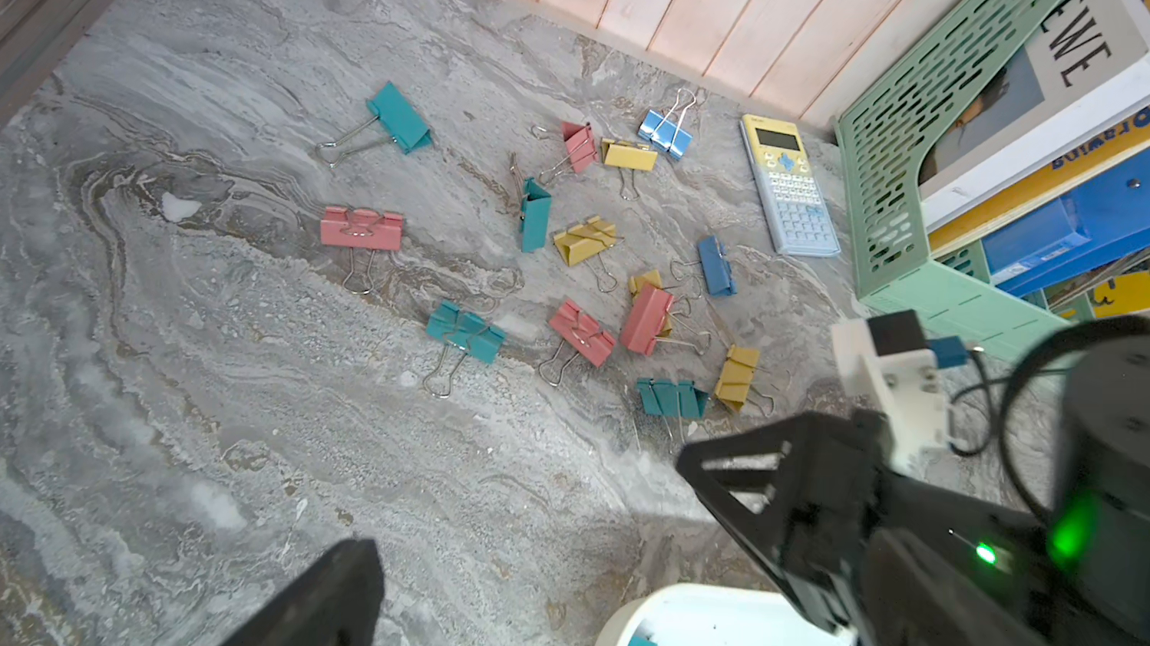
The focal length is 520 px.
Q: For an arm entering from the right edge of the camera's view, which of the binder clips or the calculator is first in line?
A: The calculator.
Q: Would panning the wrist camera slightly left bring the calculator nearer the image centre?
A: No.
